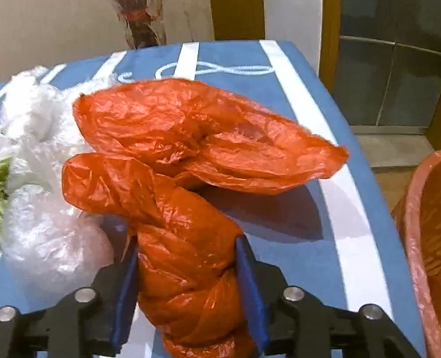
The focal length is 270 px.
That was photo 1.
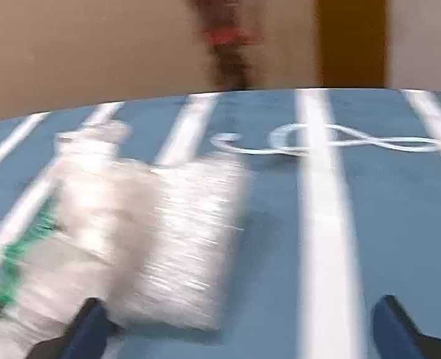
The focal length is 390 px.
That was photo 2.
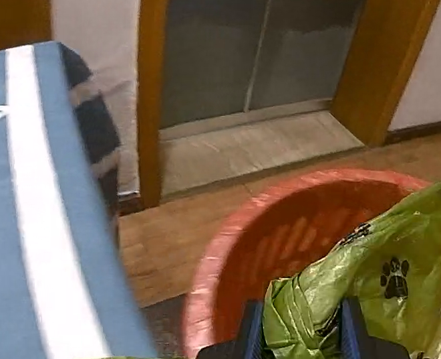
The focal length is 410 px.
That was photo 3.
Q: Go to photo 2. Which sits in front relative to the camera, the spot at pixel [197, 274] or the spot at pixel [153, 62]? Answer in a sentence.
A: From the camera's viewpoint, the closer of the spot at pixel [197, 274] and the spot at pixel [153, 62] is the spot at pixel [197, 274].
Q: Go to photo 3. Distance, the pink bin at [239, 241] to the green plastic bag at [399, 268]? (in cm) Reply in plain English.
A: Straight-line distance, the pink bin at [239, 241] to the green plastic bag at [399, 268]: 13.8 centimetres.
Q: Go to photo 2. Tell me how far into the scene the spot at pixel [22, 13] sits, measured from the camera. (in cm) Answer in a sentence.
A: Seen from the camera, the spot at pixel [22, 13] lies at a depth of 87.1 centimetres.
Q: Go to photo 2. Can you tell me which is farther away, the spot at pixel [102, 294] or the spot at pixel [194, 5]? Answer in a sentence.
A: Comparing the spot at pixel [102, 294] with the spot at pixel [194, 5], the object at greater depth is the spot at pixel [194, 5].
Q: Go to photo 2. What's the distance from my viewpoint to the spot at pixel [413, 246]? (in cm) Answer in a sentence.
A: The range from the camera to the spot at pixel [413, 246] is 22.5 centimetres.
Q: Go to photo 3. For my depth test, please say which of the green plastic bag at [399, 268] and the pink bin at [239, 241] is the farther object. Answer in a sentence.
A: Out of the green plastic bag at [399, 268] and the pink bin at [239, 241], the one further from the camera is the pink bin.
